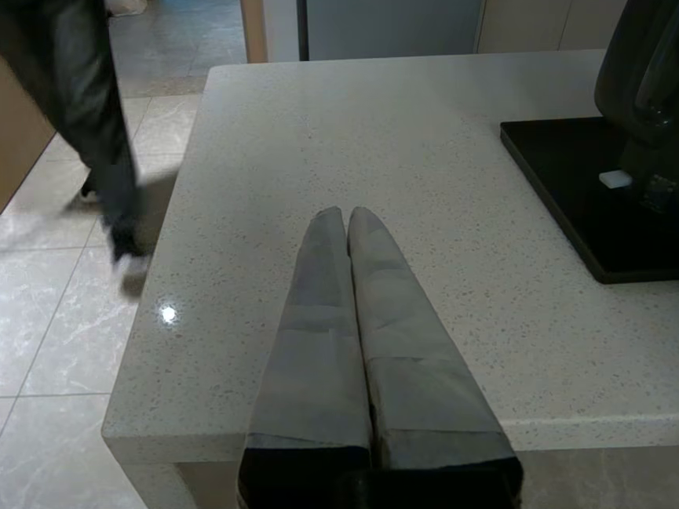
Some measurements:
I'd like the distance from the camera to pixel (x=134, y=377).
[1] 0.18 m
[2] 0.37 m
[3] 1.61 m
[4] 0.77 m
2
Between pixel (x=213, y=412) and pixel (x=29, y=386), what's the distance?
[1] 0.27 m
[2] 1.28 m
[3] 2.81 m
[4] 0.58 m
2
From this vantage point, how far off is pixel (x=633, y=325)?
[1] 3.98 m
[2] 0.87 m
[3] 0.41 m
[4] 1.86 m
3
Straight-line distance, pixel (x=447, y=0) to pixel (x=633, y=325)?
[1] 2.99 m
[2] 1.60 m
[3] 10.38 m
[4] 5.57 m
2
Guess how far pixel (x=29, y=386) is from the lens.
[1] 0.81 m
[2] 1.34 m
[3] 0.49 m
2
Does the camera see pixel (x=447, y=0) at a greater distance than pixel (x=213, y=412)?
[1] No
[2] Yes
2
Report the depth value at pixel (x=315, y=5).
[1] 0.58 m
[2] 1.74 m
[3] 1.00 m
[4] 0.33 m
2
